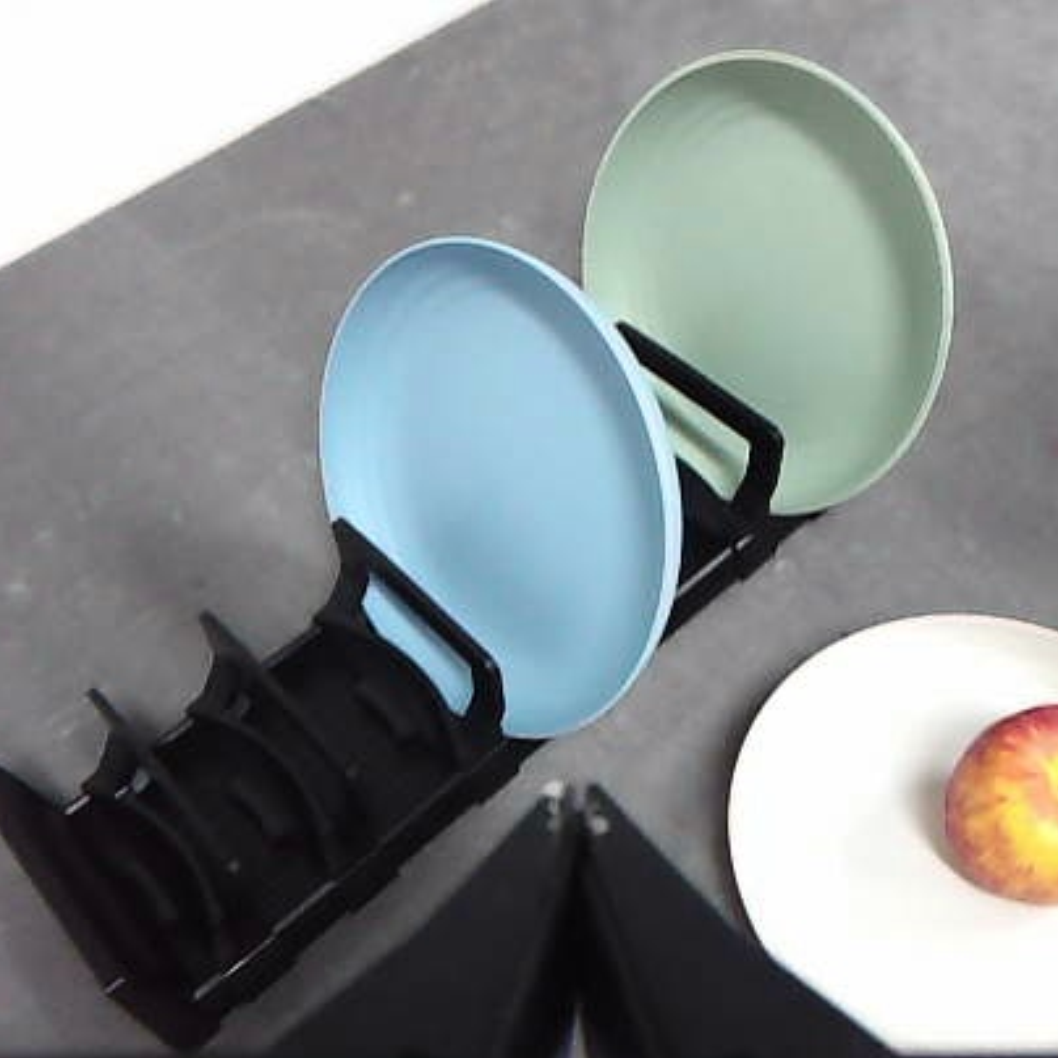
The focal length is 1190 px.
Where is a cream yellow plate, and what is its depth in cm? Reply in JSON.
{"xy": [870, 823], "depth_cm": 49.4}
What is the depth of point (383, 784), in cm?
50.1
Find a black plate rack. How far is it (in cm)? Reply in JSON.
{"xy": [244, 849], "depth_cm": 48.6}
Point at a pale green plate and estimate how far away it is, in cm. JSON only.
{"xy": [779, 271], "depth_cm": 53.4}
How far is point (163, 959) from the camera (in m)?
0.45
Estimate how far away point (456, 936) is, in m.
0.10
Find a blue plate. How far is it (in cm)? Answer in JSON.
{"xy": [491, 480], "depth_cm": 49.9}
